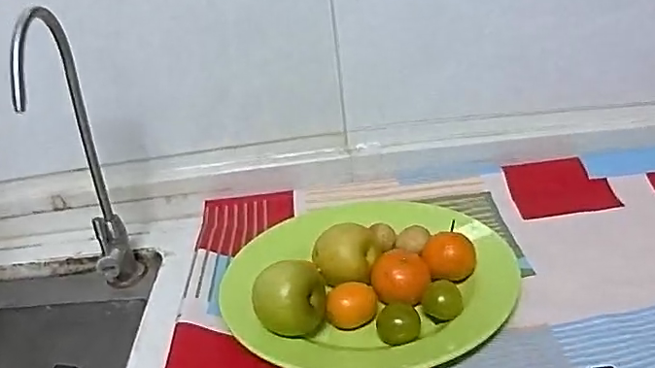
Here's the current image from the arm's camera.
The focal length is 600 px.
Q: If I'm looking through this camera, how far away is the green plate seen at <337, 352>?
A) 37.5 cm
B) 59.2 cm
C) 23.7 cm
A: A)
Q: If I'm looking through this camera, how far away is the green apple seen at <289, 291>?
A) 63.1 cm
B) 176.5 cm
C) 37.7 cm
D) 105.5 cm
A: C)
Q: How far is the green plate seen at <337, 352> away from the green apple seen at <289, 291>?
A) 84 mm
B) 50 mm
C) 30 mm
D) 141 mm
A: B)
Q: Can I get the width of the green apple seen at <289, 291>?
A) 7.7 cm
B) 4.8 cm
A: B)
